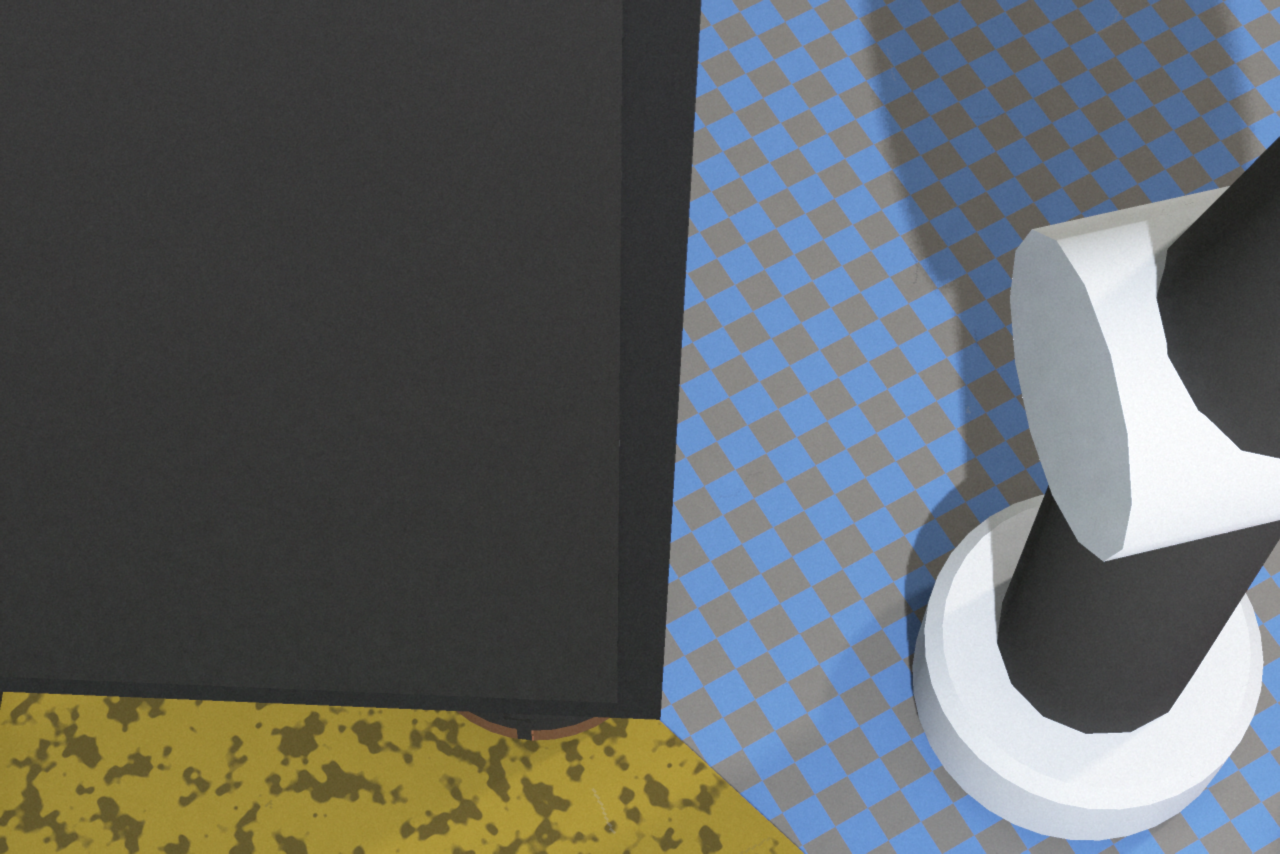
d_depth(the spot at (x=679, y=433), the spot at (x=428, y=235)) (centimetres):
34
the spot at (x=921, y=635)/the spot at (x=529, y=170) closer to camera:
spot at (x=529, y=170)
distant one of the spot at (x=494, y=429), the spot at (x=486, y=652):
spot at (x=486, y=652)
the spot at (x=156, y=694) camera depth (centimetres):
51
